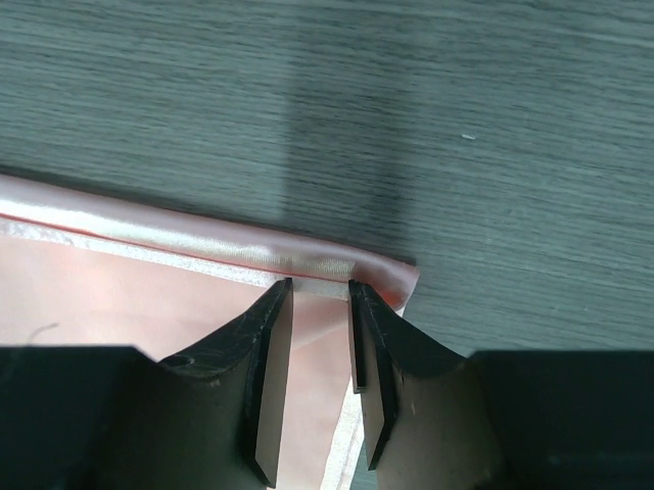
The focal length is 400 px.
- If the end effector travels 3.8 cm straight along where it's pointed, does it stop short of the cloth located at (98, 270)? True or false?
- false
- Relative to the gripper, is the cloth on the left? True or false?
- true
